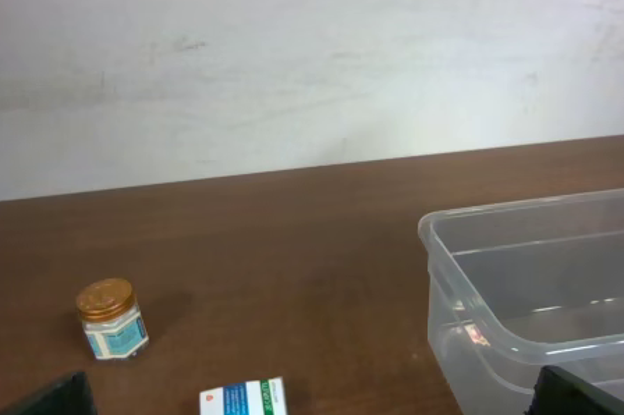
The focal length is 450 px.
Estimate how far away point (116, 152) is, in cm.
56.9
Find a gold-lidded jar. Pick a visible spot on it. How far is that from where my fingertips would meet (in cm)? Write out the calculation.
Where the fingertips would meet: at (313, 393), depth ≈ 9.5 cm
Gold-lidded jar: at (110, 315), depth ≈ 31.0 cm
Ahead = object depth - fingertip depth = 31.0 - 9.5 = 21.5 cm
Right of the fingertips ≈ -14.2 cm
Down from the fingertips ≈ 2.3 cm
Straight-line distance = √(ahead² + right² + down²) = √(21.5² + (-14.2)² + 2.3²) = 25.9 cm
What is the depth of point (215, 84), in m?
0.548
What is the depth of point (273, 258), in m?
0.439
